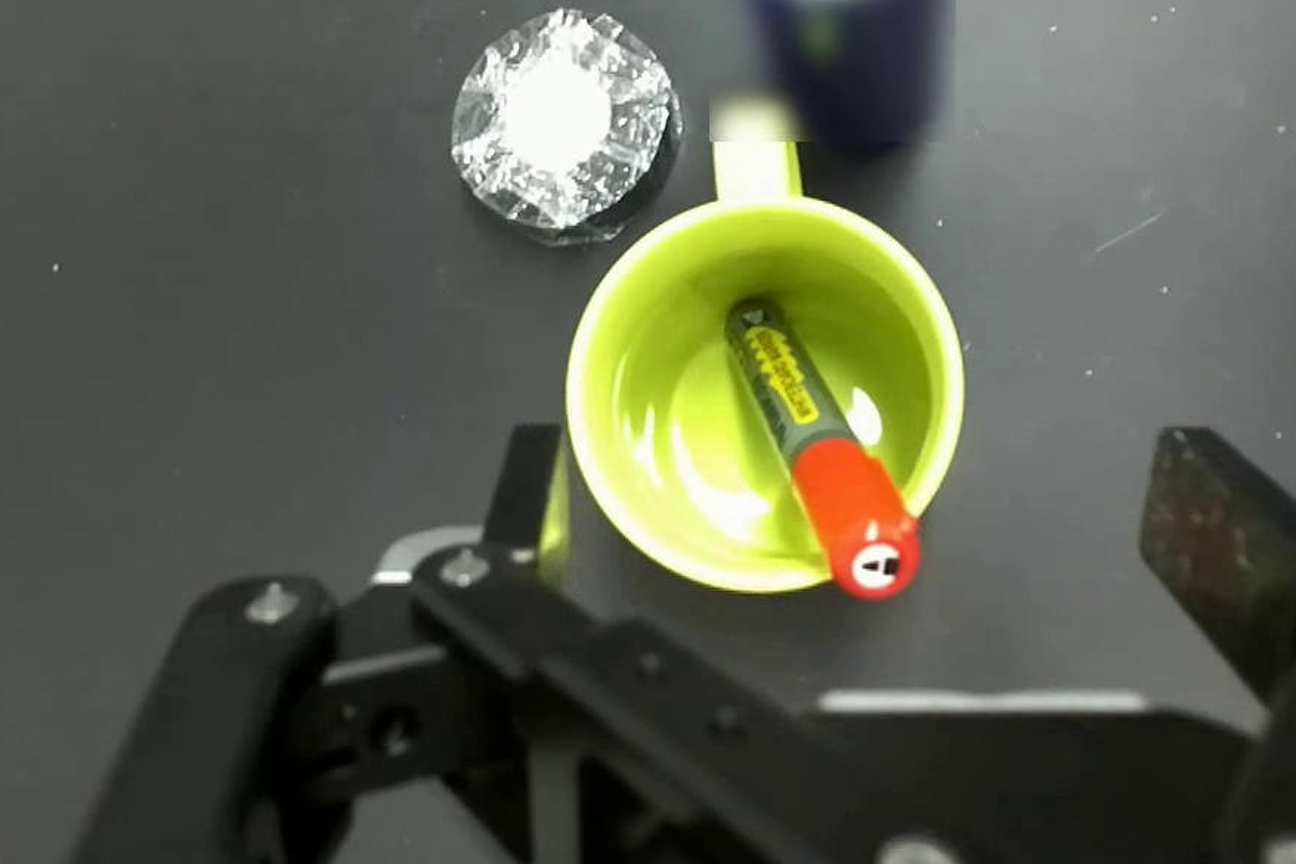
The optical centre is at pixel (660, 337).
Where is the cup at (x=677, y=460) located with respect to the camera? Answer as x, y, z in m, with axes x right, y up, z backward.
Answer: (0.005, -0.037, -0.323)
